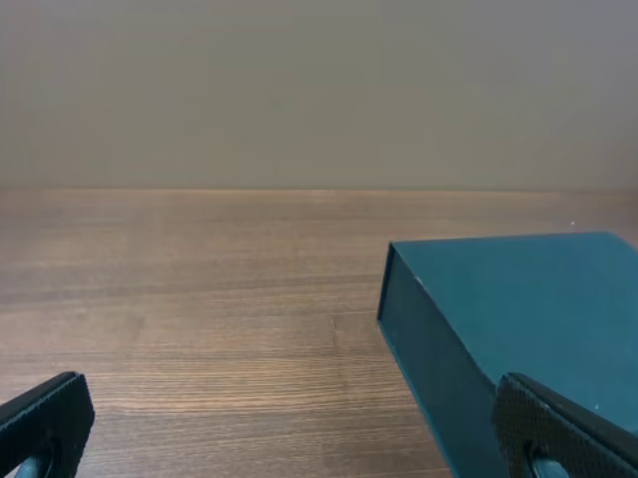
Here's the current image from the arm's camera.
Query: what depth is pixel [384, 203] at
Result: 60.3 cm.
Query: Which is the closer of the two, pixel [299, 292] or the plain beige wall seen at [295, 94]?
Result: Pixel [299, 292].
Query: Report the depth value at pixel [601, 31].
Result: 57.6 cm.
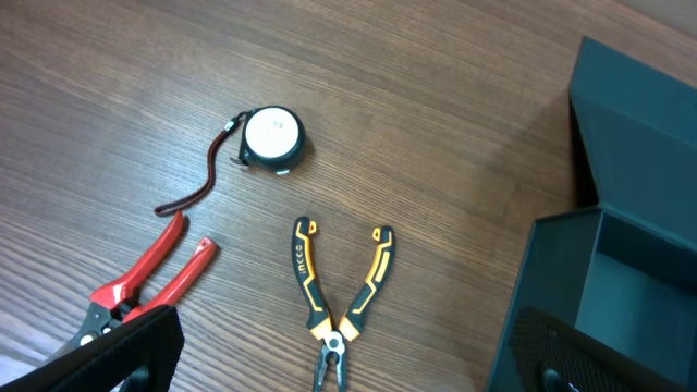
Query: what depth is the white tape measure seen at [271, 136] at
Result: 29.9 cm.
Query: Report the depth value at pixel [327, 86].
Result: 35.5 cm.
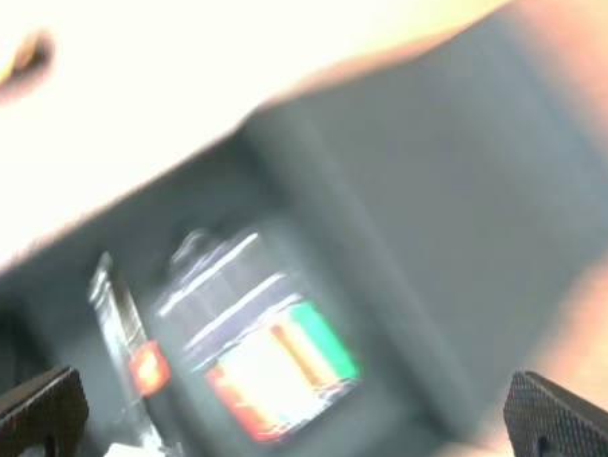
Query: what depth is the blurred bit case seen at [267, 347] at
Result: 26.9 cm.
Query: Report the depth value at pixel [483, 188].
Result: 25.8 cm.
